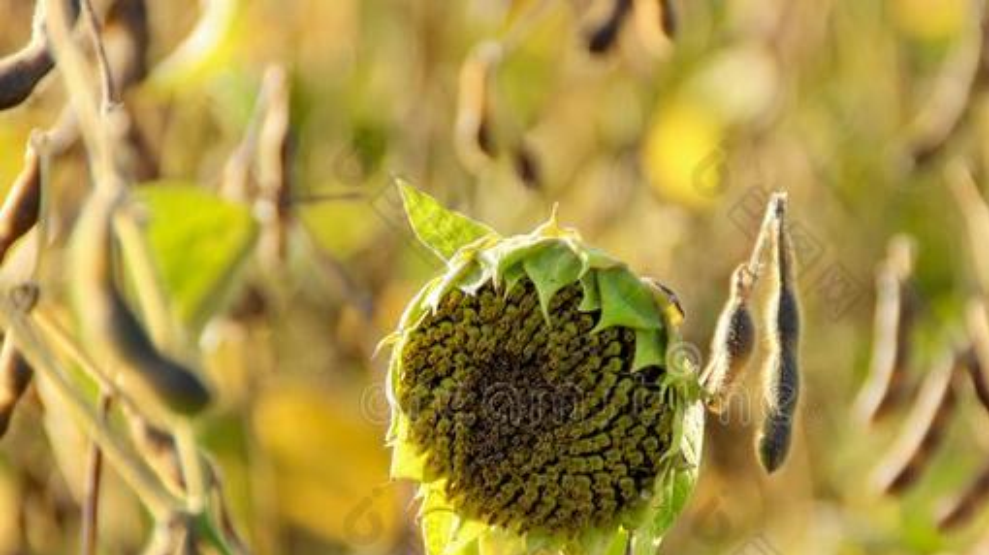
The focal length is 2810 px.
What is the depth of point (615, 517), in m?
0.56
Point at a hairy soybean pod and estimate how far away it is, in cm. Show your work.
Position in the image: (780, 348)
Edges: (774, 470), (786, 196)
Size in the image = √((786 - 774)² + (470 - 196)²) = 274 px
Actual size ≈ 5.1 cm
Depth = focal length × actual size / size in the image = 2810 × 5.1 / 274 = 52.3 cm
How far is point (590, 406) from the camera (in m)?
0.55
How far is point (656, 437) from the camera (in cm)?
55.4
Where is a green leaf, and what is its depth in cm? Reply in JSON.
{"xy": [666, 501], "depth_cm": 55.6}
